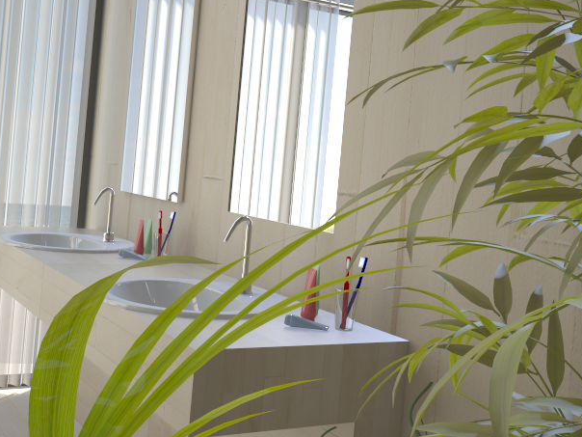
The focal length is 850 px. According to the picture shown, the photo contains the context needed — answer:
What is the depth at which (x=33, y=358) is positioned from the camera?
13.2 ft

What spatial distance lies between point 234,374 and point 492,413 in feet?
4.50

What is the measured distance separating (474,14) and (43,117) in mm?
2636

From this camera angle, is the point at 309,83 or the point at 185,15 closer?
the point at 309,83

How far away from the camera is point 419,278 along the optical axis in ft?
6.39

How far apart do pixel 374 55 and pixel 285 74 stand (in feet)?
1.52

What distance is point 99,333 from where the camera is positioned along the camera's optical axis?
2.23m

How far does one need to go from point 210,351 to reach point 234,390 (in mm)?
1504

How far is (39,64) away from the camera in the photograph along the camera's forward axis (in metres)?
3.95

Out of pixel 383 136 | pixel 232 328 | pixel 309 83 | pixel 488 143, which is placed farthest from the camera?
pixel 309 83

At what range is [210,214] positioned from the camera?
2.95 m

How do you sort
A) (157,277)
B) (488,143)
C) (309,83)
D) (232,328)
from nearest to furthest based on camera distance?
1. (488,143)
2. (232,328)
3. (309,83)
4. (157,277)

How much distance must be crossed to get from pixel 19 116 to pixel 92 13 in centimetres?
58

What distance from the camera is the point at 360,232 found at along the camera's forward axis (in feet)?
7.08

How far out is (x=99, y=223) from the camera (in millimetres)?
4008

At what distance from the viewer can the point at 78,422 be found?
145 inches

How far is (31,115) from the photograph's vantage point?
3968 mm

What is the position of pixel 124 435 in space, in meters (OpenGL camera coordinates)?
(-0.05, -0.06, -0.26)

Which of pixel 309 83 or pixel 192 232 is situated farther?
pixel 192 232

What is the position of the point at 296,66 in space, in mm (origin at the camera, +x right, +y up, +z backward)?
(16, 448, -2491)

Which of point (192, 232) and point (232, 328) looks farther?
point (192, 232)

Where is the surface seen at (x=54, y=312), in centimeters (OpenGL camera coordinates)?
(-71, -28, -261)

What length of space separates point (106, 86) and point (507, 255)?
9.06 feet
